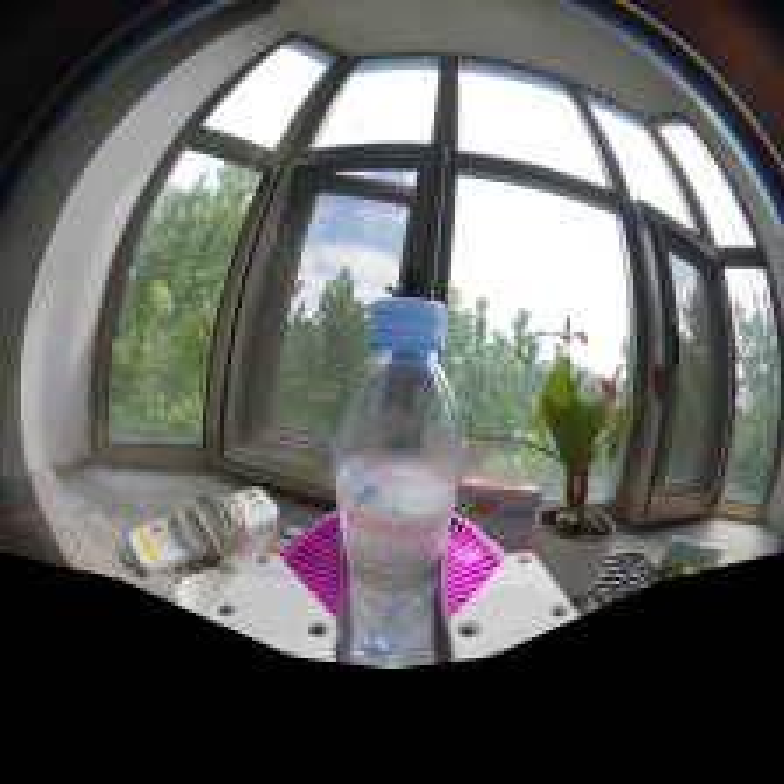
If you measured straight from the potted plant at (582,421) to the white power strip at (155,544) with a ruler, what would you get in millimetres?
690 mm.
